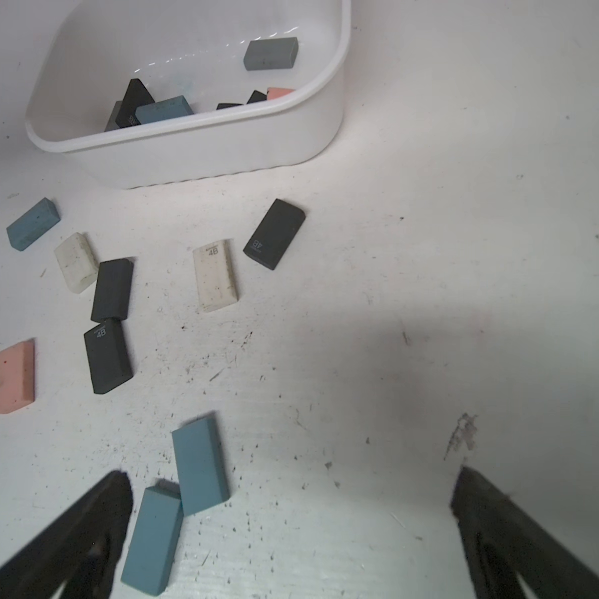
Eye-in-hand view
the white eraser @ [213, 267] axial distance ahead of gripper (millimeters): 159
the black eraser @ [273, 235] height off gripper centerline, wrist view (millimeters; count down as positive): -18
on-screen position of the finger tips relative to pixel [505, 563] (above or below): above
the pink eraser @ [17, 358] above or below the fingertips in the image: above
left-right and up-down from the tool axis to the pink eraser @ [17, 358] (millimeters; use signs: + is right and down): (-209, 65)
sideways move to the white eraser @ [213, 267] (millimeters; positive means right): -55
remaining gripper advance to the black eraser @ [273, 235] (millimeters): 165
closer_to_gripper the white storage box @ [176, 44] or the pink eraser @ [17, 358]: pink eraser
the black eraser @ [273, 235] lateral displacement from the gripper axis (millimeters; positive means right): -13
